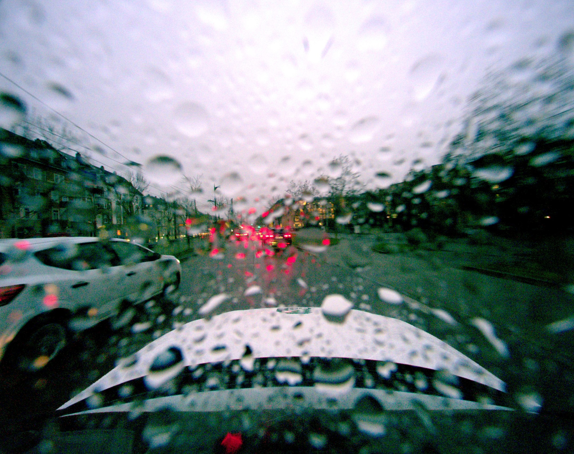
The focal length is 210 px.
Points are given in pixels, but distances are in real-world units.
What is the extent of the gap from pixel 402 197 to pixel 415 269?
58.3ft

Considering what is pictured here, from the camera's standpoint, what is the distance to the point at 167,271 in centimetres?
452

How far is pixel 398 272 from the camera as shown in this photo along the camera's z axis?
6696 millimetres

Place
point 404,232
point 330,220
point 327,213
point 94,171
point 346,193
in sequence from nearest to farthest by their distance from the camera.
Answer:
point 94,171, point 346,193, point 404,232, point 327,213, point 330,220

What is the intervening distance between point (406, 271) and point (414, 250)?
4806 millimetres

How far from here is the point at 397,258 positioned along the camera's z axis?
29.6 feet

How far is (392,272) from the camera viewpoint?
6.81 m

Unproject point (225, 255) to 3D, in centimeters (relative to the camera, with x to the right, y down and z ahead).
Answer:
(-402, 177, 1314)

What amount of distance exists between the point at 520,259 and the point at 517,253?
1570mm

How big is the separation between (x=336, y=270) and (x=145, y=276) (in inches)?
224

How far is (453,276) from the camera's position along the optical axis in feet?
19.2

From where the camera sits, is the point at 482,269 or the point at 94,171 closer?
the point at 482,269

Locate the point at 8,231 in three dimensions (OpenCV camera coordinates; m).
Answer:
(-42.53, 0.87, 32.27)

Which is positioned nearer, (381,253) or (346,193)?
(381,253)

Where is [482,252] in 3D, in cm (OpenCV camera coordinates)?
(812, 111, 911)

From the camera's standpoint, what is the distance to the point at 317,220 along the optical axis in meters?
63.5

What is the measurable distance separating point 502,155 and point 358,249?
780 centimetres

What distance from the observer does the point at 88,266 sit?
3021 millimetres

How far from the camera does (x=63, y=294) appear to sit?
267 cm

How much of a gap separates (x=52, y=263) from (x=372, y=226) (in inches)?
1340

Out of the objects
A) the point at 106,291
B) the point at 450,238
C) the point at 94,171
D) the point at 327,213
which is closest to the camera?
the point at 106,291

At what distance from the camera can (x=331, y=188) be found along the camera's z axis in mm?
18977

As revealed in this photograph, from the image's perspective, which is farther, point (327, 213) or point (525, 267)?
point (327, 213)
